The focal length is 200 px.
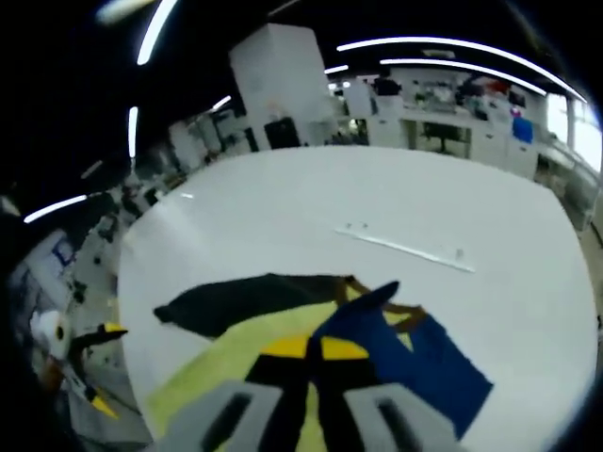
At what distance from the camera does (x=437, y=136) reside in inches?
83.50

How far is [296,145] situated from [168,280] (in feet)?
8.082

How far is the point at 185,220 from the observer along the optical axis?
0.712 m

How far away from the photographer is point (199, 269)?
43.3 cm

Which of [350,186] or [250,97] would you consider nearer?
[350,186]

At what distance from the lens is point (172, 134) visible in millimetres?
3830

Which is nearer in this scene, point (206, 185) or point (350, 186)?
point (350, 186)

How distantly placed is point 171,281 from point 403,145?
235.2cm

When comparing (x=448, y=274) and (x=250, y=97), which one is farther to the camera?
(x=250, y=97)

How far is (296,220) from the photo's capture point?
0.483 metres

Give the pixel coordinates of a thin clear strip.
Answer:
[405, 250]

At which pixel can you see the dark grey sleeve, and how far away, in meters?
[236,302], 0.326 meters

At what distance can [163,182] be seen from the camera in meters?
4.082

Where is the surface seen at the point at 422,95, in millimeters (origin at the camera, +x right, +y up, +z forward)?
(2720, 3594, 3138)

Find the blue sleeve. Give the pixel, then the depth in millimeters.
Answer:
[415,363], 184 millimeters

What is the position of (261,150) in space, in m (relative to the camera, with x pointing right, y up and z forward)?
(-0.778, 1.545, 2.892)

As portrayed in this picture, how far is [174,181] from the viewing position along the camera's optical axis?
14.126 feet

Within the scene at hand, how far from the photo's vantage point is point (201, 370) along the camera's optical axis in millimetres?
230

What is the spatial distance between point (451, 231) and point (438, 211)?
0.073 metres

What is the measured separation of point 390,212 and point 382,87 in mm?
3981
